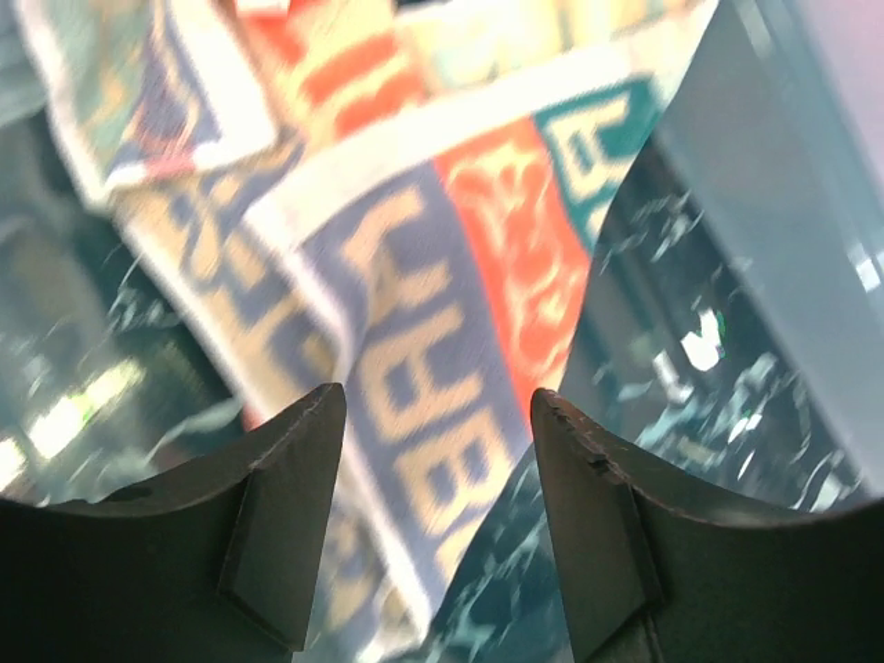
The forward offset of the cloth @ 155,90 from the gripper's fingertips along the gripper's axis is 8cm.
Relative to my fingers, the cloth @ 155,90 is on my left.
